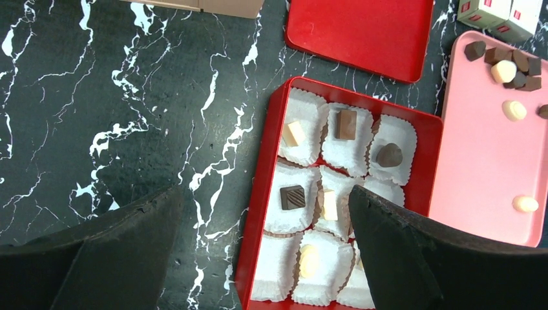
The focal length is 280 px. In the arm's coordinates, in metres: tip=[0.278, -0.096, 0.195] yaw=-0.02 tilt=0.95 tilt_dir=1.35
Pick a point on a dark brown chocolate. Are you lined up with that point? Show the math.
Dark brown chocolate: pixel (291, 194)
Spot straight below the gripper: (225, 179)
Error right in the picture ≈ 0.074 m
Error up in the picture ≈ -0.017 m
Picture right, in the arm's axes = (cos(yaw), sin(yaw)) = (cos(-0.02), sin(-0.02)) = (1.000, -0.020)
Picture up, in the arm's axes = (-sin(yaw), cos(yaw)) = (0.020, 1.000)
Move = error right × picture right + error up × picture up = 0.074 × (1.000, -0.020) + (-0.017) × (0.020, 1.000) = (0.074, -0.018) m
Goal = tip + move = (0.278, -0.096) + (0.074, -0.018) = (0.352, -0.114) m
Length of the move = √(0.074² + (-0.018)²) = 0.076 m
Lined up (within 0.02 m)? 0.076 ≥ 0.02, so no
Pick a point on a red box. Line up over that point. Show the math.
Red box: pixel (427, 122)
Spot straight below the gripper: (225, 179)
Error right in the picture ≈ 0.240 m
Error up in the picture ≈ 0.070 m
Picture right, in the arm's axes = (cos(yaw), sin(yaw)) = (cos(-0.02), sin(-0.02)) = (1.000, -0.020)
Picture up, in the arm's axes = (-sin(yaw), cos(yaw)) = (0.020, 1.000)
Move = error right × picture right + error up × picture up = 0.240 × (1.000, -0.020) + 0.070 × (0.020, 1.000) = (0.241, 0.065) m
Goal = tip + move = (0.278, -0.096) + (0.241, 0.065) = (0.519, -0.031) m
Length of the move = √(0.241² + 0.065²) = 0.250 m
Lined up before the move (within 0.02 m)? 0.250 ≥ 0.02, so no
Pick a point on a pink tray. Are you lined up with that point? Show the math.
Pink tray: pixel (492, 164)
Spot straight below the gripper: (225, 179)
Error right in the picture ≈ 0.406 m
Error up in the picture ≈ 0.020 m
Picture right, in the arm's axes = (cos(yaw), sin(yaw)) = (cos(-0.02), sin(-0.02)) = (1.000, -0.020)
Picture up, in the arm's axes = (-sin(yaw), cos(yaw)) = (0.020, 1.000)
Move = error right × picture right + error up × picture up = 0.406 × (1.000, -0.020) + 0.020 × (0.020, 1.000) = (0.406, 0.012) m
Goal = tip + move = (0.278, -0.096) + (0.406, 0.012) = (0.684, -0.084) m
Length of the move = √(0.406² + 0.012²) = 0.406 m
Lined up (within 0.02 m)? 0.406 ≥ 0.02, so no
